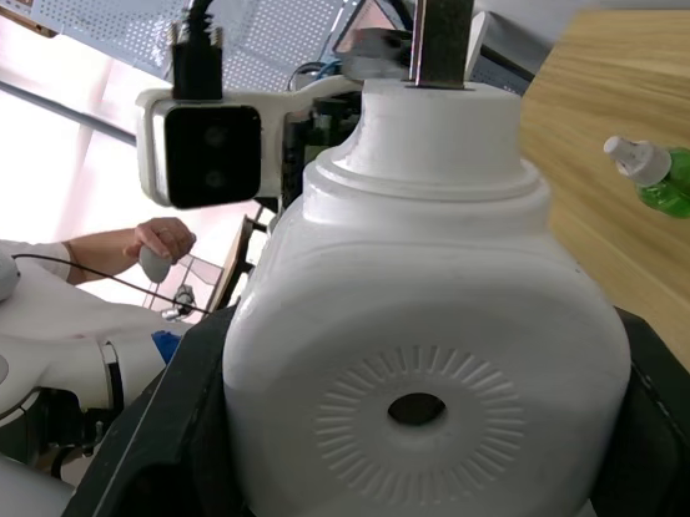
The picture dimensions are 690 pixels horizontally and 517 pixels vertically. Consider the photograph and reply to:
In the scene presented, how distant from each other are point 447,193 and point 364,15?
1234mm

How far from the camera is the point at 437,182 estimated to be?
2.56 inches

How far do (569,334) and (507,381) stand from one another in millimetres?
10

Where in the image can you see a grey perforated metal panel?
(261, 9)

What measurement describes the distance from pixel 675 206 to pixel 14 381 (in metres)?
0.432

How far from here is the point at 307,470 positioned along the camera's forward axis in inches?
2.83

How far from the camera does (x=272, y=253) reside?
2.86 inches

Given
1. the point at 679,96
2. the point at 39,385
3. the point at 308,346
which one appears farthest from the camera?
the point at 679,96

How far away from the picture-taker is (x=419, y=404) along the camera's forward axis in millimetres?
71

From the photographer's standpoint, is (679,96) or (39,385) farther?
(679,96)

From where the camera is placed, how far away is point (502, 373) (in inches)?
2.57

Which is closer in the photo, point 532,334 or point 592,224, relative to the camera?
point 532,334

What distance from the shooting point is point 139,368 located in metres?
0.317

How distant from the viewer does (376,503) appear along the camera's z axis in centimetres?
7.5

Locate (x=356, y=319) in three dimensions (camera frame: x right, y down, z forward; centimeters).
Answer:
(0.1, 0.8, 6.1)

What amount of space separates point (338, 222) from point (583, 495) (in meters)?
0.057

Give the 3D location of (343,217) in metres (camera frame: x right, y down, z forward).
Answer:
(0.000, -0.006, 0.068)

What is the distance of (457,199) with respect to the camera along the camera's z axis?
0.064 meters
